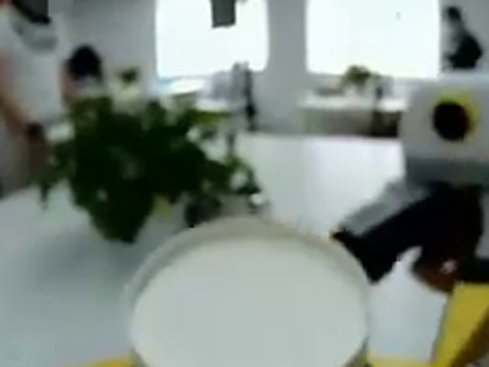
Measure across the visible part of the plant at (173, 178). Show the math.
True size ≈ 38.0 cm
Edges: (52, 151), (249, 195)
Size in pixels = √((249 − 52)² + (195 − 151)²) = 202 px
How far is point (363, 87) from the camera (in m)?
4.261
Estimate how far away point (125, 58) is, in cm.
626.7
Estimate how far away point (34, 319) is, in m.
0.623
